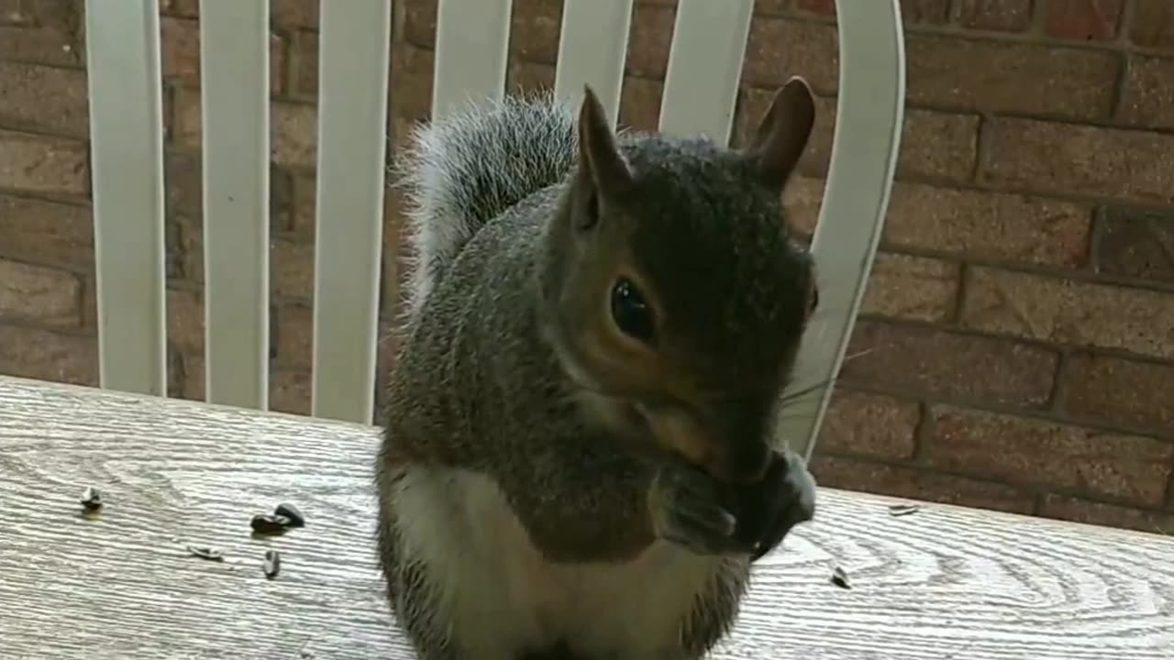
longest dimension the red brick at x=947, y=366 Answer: 0.19 m
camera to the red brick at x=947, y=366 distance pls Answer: 2.11 m
